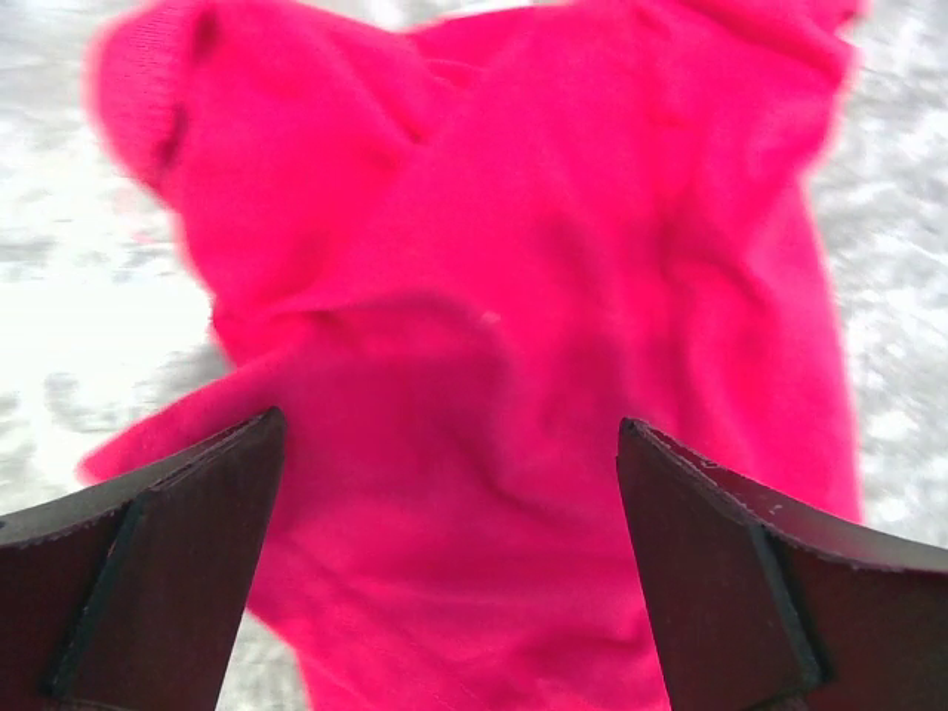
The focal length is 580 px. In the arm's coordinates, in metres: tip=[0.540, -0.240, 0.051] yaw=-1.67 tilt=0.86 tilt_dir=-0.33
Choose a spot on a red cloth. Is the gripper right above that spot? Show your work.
Red cloth: at (489, 237)
Where the gripper would land: (437, 418)
Gap right in the picture ≈ 0.012 m
Gap up in the picture ≈ 0.049 m
Picture right, in the arm's axes = (cos(yaw), sin(yaw)) = (cos(-1.67), sin(-1.67)) = (-0.099, -0.995)
Picture up, in the arm's axes = (-sin(yaw), cos(yaw)) = (0.995, -0.099)
Move = gap right · picture right + gap up · picture up = 0.012 · (-0.099, -0.995) + 0.049 · (0.995, -0.099) = (0.048, -0.017) m
Goal = tip + move = (0.540, -0.240) + (0.048, -0.017) = (0.588, -0.257) m
Distance to move = √(0.048² + (-0.017)²) = 0.051 m
Lined up (within 0.02 m)? 0.051 ≥ 0.02, so no
